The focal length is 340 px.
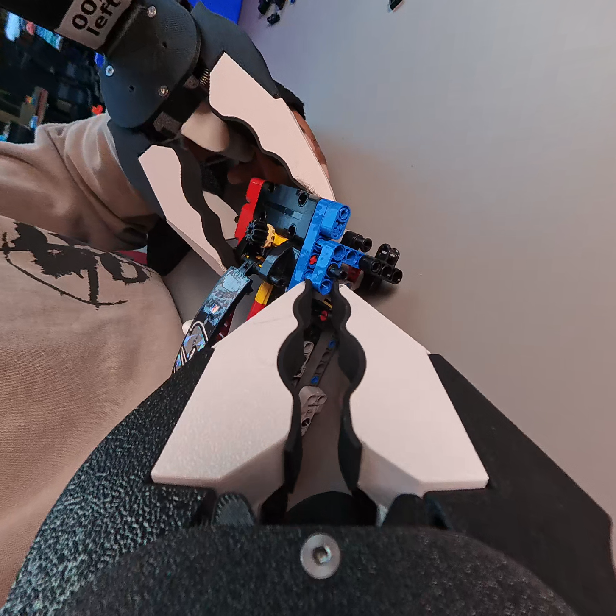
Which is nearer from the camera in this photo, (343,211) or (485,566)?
(485,566)

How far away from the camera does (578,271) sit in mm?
117

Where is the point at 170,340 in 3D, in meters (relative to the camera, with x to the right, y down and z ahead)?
(-0.135, 0.033, 0.345)

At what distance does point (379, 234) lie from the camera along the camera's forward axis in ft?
0.625

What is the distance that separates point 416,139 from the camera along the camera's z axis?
18.2 cm

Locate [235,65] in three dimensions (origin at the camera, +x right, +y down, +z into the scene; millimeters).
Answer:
(-37, -125, 182)

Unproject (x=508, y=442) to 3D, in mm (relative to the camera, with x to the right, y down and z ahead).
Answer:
(42, 28, 68)

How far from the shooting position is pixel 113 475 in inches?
2.55

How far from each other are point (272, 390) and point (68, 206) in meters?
0.408

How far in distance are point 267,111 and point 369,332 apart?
13.7 cm

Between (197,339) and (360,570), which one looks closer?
(360,570)

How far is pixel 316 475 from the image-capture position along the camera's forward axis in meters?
0.194

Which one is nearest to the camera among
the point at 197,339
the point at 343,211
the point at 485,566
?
the point at 485,566

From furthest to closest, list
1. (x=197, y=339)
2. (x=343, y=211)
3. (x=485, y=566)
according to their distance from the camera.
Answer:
1. (x=197, y=339)
2. (x=343, y=211)
3. (x=485, y=566)

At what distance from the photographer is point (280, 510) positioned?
20.5 cm

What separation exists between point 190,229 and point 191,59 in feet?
0.282

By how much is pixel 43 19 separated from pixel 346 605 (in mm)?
246

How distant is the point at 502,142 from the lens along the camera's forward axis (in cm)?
14.7

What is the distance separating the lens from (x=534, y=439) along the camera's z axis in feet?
0.387

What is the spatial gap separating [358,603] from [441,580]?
0.040ft

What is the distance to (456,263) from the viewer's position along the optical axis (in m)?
0.153

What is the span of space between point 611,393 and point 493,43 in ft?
0.525
